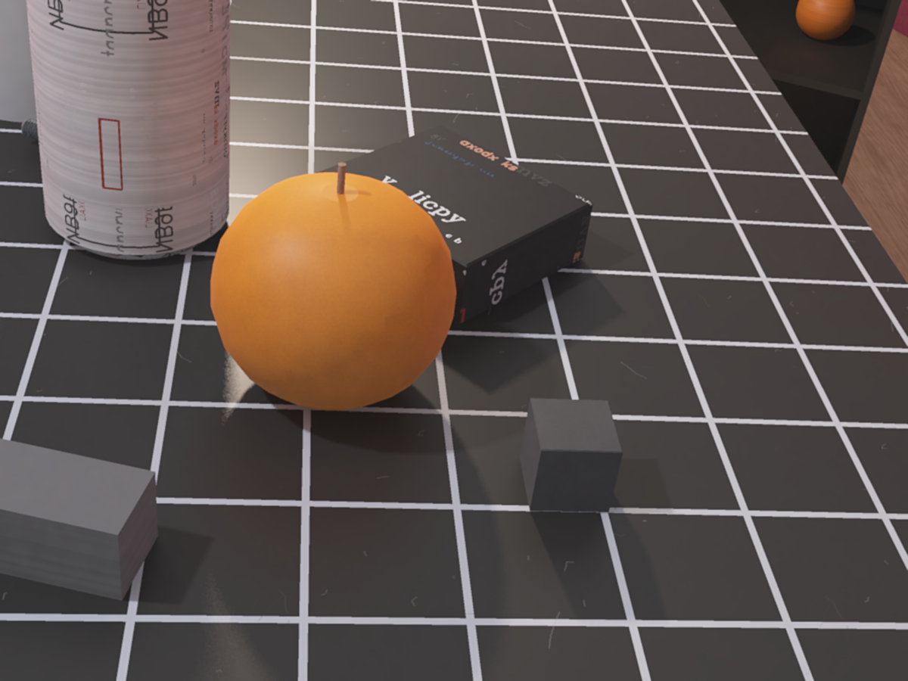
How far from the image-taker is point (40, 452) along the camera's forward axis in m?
0.371

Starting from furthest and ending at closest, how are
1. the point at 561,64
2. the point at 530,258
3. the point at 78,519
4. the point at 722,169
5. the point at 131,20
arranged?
the point at 561,64 → the point at 722,169 → the point at 530,258 → the point at 131,20 → the point at 78,519

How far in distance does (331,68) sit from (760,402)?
313mm

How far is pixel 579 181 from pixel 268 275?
0.238 meters

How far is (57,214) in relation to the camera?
1.633ft

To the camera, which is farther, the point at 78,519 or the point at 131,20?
the point at 131,20

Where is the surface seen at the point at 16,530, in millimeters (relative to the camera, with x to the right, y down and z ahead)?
(-121, 53, 355)

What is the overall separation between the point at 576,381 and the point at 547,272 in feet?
0.226

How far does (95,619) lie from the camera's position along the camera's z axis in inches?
14.03

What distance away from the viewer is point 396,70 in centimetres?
67.7

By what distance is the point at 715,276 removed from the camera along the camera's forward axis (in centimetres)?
54.1

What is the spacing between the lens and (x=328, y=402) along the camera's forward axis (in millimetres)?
417

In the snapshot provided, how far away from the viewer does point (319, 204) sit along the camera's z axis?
406 millimetres

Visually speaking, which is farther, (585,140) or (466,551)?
(585,140)

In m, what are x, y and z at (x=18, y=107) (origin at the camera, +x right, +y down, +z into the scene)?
(-0.197, -0.106, 0.581)

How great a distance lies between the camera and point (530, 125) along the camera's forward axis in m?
0.640

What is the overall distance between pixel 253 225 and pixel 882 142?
2.668m
